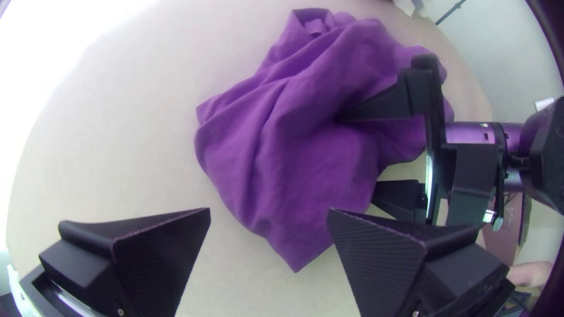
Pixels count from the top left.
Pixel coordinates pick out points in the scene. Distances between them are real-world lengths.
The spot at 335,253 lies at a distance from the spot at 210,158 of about 166 mm.
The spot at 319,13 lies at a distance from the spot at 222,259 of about 283 mm.
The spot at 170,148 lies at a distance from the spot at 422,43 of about 480 mm.
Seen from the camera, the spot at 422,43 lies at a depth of 266 mm.
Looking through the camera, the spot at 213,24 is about 220 mm away.
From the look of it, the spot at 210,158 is 166 mm from the camera.
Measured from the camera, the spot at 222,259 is 189 mm away.
